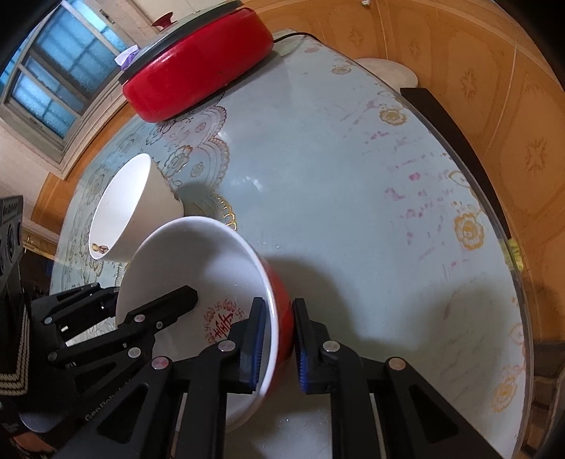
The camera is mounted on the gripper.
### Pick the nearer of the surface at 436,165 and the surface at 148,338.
The nearer one is the surface at 148,338.

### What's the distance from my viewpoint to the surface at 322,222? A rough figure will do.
Depth: 15cm.

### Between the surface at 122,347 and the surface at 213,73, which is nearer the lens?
The surface at 122,347 sits closer.

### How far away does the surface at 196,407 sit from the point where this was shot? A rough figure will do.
Maybe 5cm.

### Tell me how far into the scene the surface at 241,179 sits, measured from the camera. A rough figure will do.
19cm from the camera.

